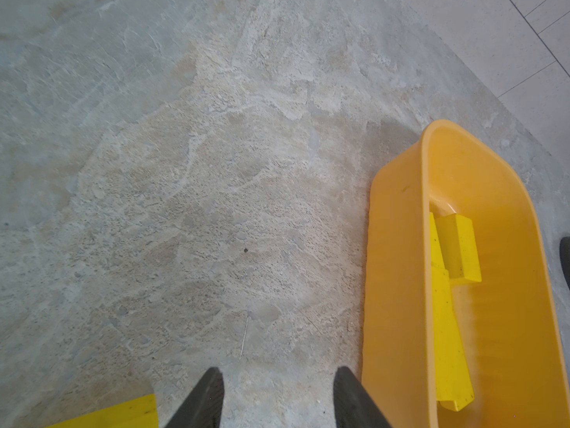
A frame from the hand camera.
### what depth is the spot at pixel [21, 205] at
4.9 inches

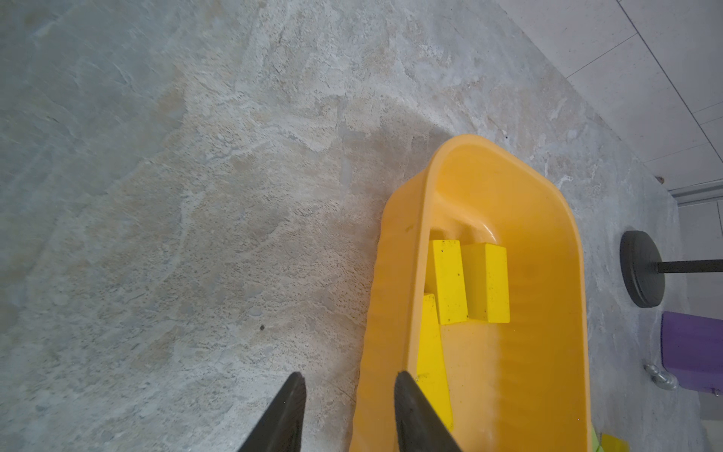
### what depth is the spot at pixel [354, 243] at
7.1 inches

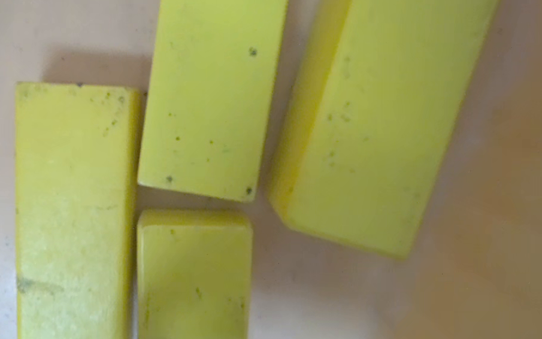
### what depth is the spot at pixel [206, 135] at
3.7 inches

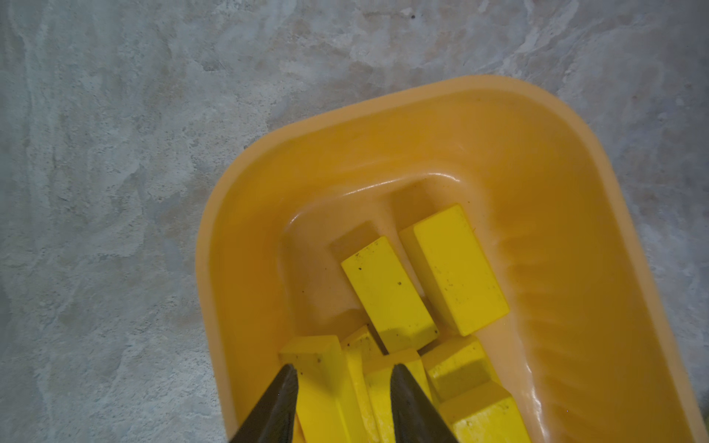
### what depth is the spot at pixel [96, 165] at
6.2 inches

